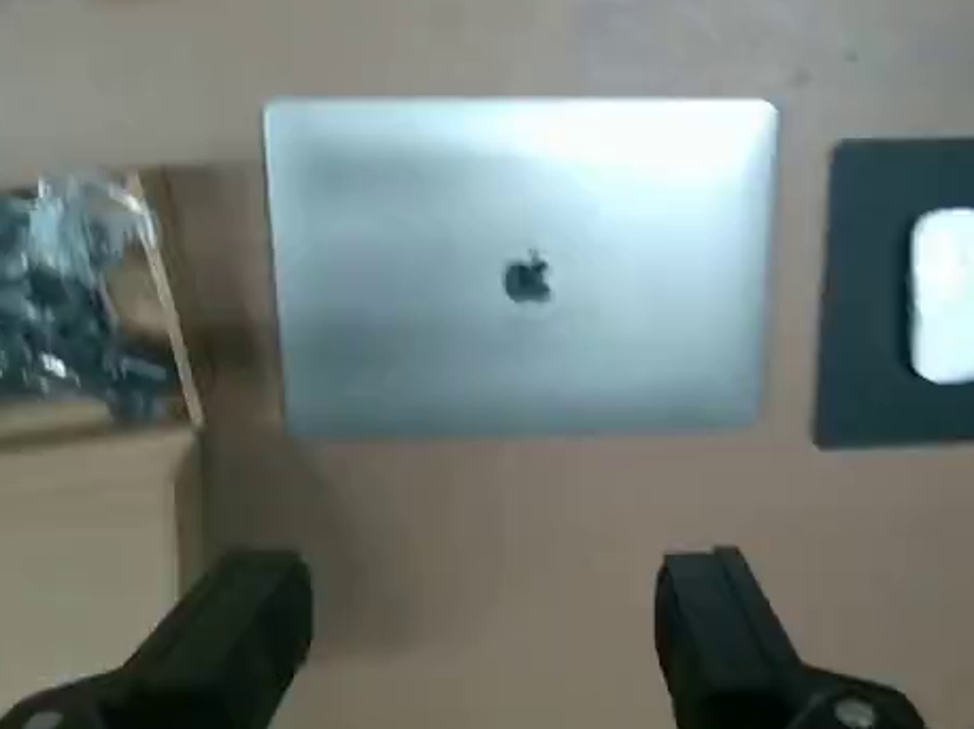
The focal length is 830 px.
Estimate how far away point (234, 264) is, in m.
0.505
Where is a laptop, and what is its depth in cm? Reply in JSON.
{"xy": [522, 268], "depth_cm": 51.2}
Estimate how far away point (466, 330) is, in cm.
51.9
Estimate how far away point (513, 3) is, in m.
0.478
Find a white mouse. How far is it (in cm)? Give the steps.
Pixel: (958, 294)
Edge pixels: (960, 209), (960, 381)
Size in the image = 381 - 209 = 172 px
Actual size ≈ 11.3 cm
Depth = focal length × actual size / size in the image = 830 × 11.3 / 172 = 54.5 cm
